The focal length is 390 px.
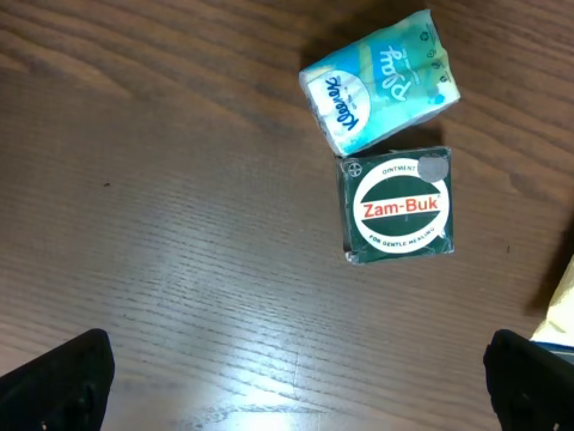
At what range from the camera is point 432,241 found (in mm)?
226

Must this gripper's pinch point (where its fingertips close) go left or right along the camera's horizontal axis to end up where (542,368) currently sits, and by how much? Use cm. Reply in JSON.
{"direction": "right", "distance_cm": 4.8}

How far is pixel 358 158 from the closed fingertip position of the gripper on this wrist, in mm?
144

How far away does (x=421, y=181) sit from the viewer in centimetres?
22.0

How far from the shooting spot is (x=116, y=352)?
26.4 cm

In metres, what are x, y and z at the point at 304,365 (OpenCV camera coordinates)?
(0.012, 0.104, 0.268)

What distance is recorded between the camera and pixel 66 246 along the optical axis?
24.9 centimetres

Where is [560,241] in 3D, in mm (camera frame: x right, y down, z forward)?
(183, 17, 253)

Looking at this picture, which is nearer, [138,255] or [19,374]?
[19,374]

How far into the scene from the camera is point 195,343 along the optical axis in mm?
264

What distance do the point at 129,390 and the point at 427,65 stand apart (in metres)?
0.28

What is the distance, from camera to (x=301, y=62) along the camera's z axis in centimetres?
22.9

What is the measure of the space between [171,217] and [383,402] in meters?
0.20

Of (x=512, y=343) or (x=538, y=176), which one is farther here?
(x=538, y=176)

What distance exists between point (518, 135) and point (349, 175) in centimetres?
11.5

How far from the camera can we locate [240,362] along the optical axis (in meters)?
0.27

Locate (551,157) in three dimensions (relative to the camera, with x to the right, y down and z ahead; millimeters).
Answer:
(169, -37, 242)

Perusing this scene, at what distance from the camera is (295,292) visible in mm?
257

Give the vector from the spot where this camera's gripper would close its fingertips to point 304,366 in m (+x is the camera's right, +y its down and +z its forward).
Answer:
(0.011, 0.071, 0.173)

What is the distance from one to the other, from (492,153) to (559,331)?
5.18 inches

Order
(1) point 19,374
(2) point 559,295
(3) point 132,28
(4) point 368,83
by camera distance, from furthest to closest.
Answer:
(2) point 559,295, (3) point 132,28, (4) point 368,83, (1) point 19,374

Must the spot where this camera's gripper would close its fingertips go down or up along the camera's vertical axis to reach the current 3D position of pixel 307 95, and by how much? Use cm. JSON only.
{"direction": "up", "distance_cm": 9.9}

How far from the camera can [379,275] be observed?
256mm

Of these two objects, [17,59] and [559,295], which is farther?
[559,295]

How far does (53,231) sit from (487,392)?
1.037 feet

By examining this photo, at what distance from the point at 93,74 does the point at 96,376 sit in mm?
195

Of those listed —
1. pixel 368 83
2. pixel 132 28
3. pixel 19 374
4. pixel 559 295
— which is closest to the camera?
pixel 19 374
